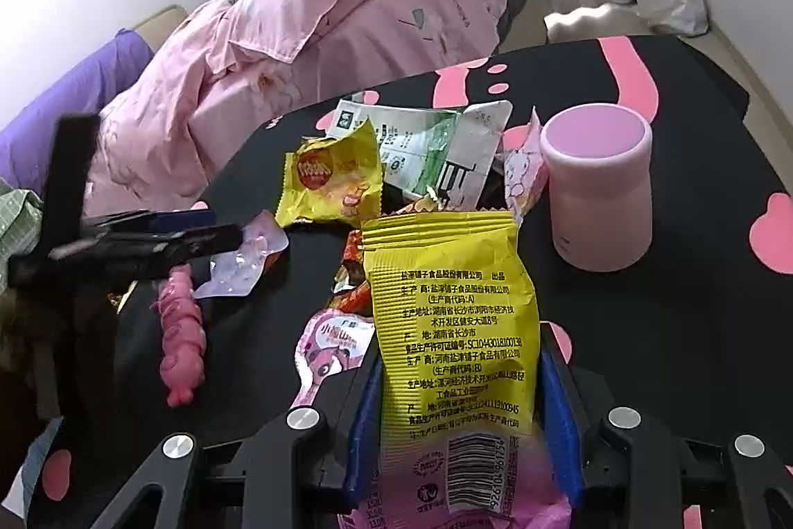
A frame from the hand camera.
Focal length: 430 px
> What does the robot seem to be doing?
It seems to be picking up snack packets and wrappers from a table.
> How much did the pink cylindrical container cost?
Can't tell from the photo
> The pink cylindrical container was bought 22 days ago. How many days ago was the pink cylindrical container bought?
22 days ago
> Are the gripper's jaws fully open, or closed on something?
Closed on something
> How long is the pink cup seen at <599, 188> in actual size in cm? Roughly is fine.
8 cm.
